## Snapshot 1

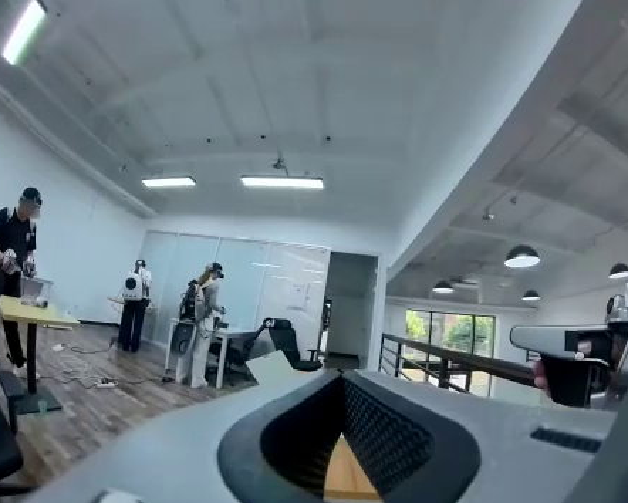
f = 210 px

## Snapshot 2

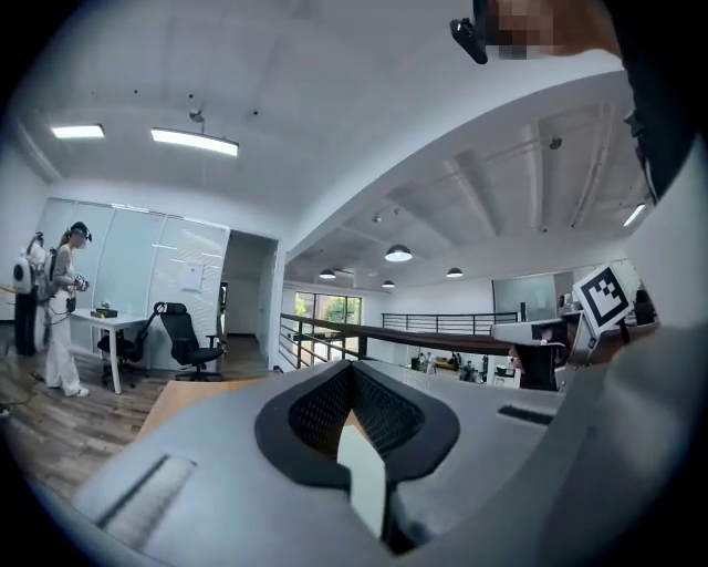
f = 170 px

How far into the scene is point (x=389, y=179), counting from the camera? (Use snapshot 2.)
1.2 m.
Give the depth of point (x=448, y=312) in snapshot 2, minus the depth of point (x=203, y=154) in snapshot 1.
2.6 m.
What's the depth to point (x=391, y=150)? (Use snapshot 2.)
1.2 m.
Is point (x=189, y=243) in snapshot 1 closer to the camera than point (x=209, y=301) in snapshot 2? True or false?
False.
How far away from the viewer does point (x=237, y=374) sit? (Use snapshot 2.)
2.1 m.
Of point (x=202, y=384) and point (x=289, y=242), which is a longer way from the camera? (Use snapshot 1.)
Point (x=289, y=242).
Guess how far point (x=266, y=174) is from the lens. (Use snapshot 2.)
2.7 m.
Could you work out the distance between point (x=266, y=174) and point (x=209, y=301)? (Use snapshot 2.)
2.5 m.
